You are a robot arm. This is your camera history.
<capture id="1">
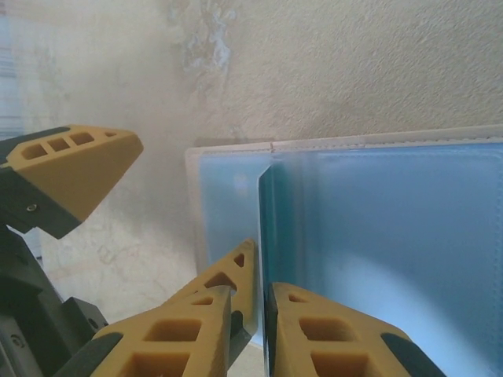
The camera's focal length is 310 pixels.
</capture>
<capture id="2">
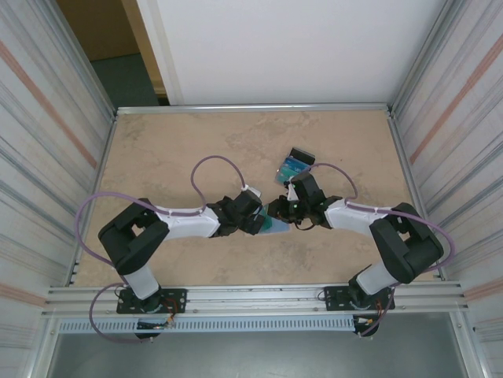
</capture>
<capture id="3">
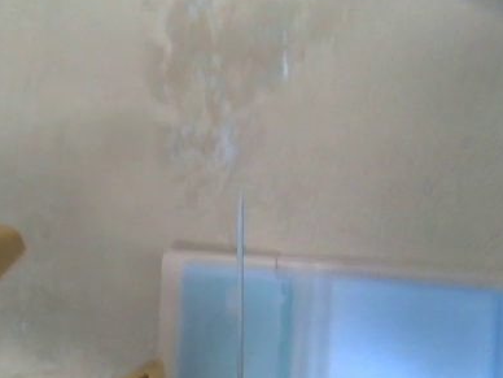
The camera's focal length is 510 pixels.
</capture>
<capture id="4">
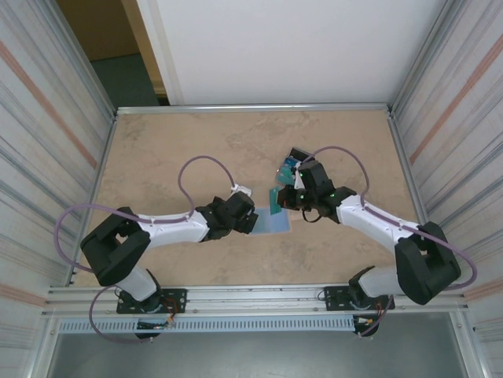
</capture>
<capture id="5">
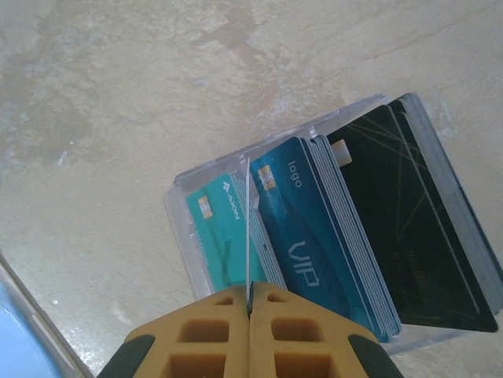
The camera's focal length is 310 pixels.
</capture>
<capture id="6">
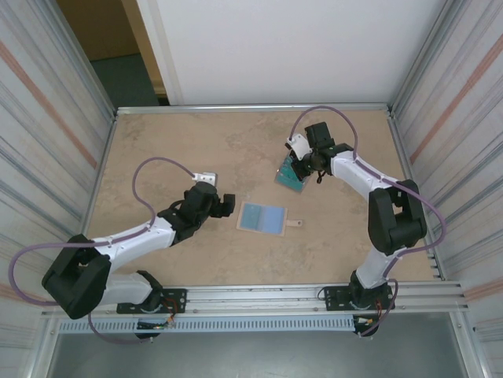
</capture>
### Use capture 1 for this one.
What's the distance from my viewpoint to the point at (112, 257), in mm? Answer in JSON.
{"estimate_mm": 306}

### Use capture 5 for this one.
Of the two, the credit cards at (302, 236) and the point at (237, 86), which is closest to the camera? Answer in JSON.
{"estimate": "credit cards at (302, 236)"}

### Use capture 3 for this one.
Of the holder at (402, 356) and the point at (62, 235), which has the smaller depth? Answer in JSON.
{"estimate": "holder at (402, 356)"}

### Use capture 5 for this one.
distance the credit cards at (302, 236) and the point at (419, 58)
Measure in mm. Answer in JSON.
{"estimate_mm": 153}

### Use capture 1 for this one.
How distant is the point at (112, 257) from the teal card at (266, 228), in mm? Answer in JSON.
{"estimate_mm": 228}

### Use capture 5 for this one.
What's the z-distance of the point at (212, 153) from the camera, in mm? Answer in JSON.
{"estimate_mm": 193}

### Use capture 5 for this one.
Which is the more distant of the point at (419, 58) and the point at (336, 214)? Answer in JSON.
{"estimate": "point at (419, 58)"}

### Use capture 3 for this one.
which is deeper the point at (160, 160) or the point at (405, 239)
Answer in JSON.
{"estimate": "point at (160, 160)"}

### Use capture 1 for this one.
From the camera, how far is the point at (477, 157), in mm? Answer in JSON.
{"estimate_mm": 84}

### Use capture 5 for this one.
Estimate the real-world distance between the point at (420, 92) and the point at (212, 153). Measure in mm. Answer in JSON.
{"estimate_mm": 140}

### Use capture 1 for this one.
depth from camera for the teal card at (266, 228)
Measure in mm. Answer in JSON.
{"estimate_mm": 136}

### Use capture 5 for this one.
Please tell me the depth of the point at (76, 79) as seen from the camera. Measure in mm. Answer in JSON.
{"estimate_mm": 199}

